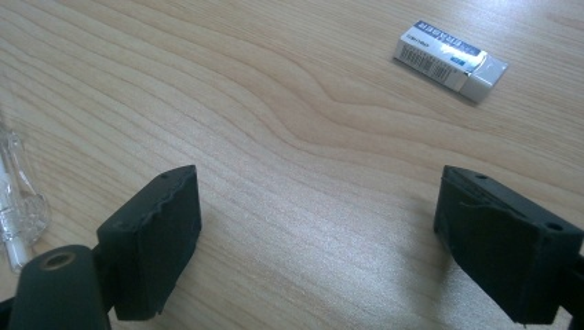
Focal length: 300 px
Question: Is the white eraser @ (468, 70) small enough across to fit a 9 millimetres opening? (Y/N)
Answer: N.

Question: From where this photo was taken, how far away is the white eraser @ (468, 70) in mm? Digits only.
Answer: 122

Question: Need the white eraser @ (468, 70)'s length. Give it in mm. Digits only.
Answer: 44

